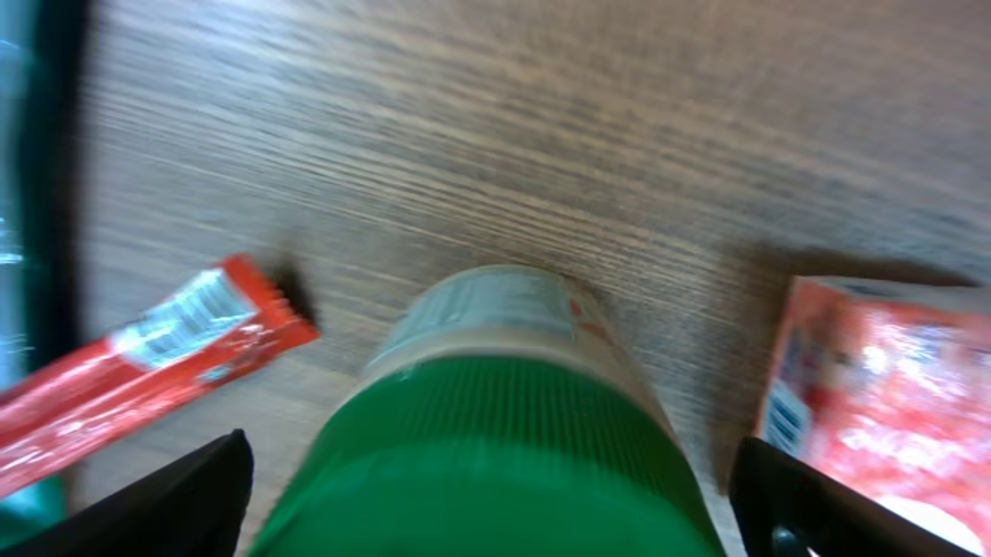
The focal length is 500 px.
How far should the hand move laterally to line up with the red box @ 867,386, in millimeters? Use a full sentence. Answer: Compared with the fingertips, the red box @ 867,386 sits off to the side by 80 mm right.
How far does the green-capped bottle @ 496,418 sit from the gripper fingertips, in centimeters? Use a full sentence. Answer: Right now, the green-capped bottle @ 496,418 is 3.4 cm from the gripper tips.
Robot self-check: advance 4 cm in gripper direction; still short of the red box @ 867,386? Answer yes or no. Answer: no
